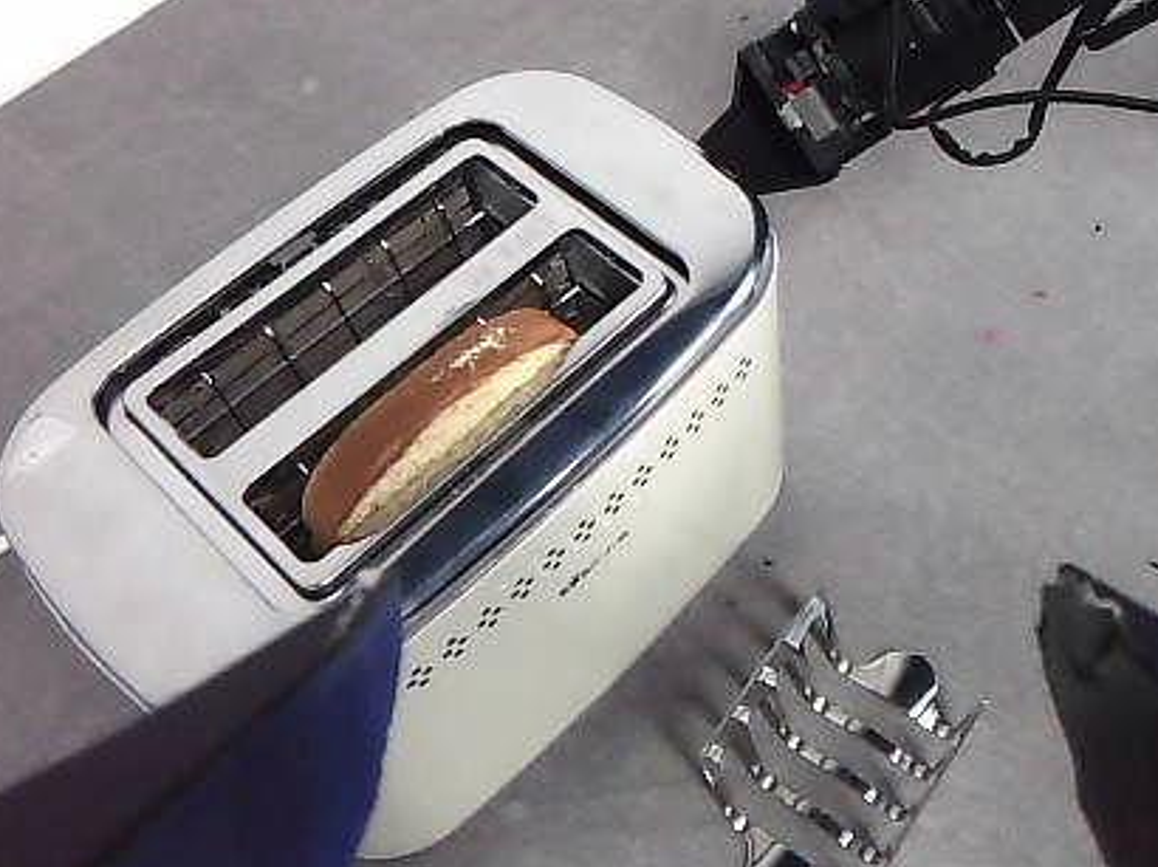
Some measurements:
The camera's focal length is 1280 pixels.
Would a ruler show the toaster as wider than 33 cm?
=> no
Could you estimate how far the bread is from the camera in centimetres?
=> 39.5 cm
how long is the thing, the bread
I need it in centimetres.
=> 10.1 cm
What's the range from the camera to the toaster in centimetres?
=> 39.2 cm
